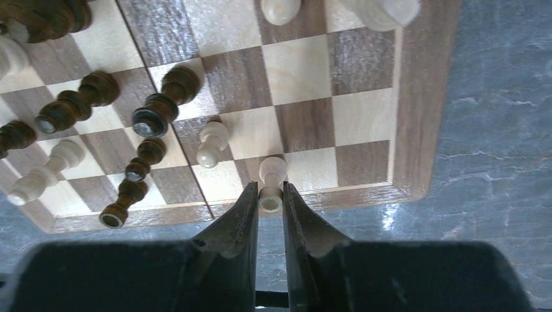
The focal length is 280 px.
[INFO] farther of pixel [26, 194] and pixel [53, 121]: Pixel [26, 194].
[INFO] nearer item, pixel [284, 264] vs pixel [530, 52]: Pixel [530, 52].
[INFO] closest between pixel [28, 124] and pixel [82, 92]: Pixel [82, 92].
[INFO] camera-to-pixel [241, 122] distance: 15.3 cm.
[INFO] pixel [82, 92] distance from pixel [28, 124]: 6.5 cm.
